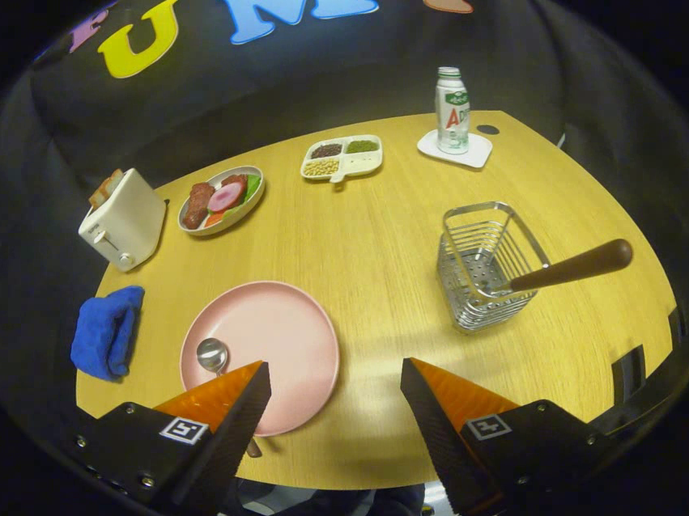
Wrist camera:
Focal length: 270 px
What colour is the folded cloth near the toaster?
The folded cloth is blue.
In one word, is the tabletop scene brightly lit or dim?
Bright
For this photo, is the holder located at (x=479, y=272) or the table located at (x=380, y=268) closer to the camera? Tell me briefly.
The holder is closer to the camera.
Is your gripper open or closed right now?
It is open.
